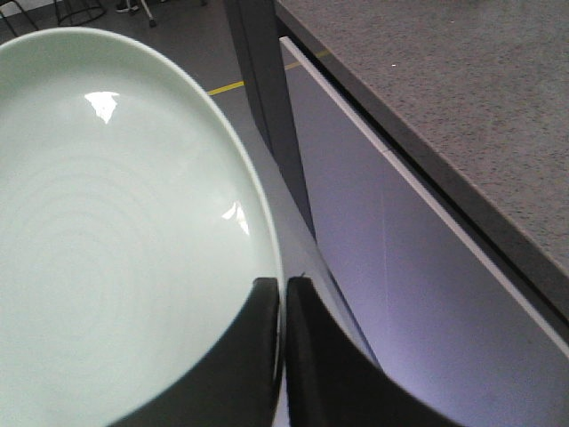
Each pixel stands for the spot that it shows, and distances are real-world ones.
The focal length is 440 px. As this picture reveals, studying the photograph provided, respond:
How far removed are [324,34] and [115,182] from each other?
602mm

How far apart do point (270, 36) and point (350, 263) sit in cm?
57.0

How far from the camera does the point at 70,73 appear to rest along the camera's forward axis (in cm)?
16.1

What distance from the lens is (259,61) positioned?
135.7cm

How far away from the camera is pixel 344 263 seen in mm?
1003

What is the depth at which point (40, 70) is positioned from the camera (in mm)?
161

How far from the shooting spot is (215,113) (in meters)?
0.135

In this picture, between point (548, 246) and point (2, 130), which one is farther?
point (548, 246)

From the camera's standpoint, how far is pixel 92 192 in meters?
0.159

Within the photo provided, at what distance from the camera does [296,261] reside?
144.8cm

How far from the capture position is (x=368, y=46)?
0.624 metres

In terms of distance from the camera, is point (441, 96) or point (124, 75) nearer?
point (124, 75)

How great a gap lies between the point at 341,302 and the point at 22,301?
1198mm

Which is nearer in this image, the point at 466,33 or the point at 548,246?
the point at 548,246

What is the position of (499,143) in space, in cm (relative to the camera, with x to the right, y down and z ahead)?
(20.3, -5.3, 41.8)

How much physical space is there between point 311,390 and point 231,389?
0.040 ft

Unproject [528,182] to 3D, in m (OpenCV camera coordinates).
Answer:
(0.207, -0.014, 0.375)
